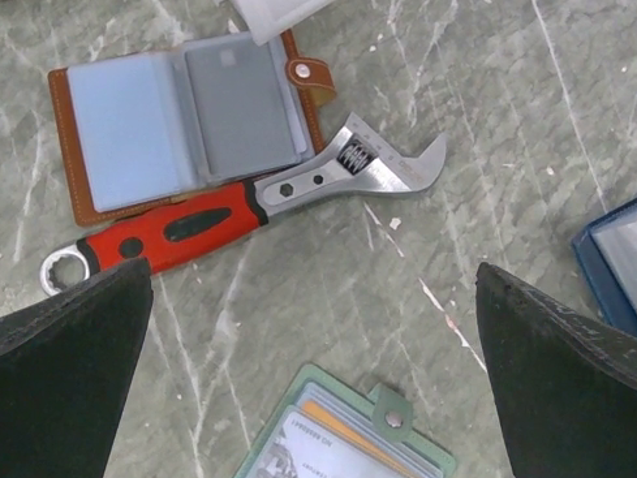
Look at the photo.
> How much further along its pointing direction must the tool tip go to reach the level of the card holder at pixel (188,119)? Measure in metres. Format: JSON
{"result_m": 0.182}
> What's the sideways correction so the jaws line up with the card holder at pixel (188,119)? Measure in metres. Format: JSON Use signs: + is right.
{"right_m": -0.087}
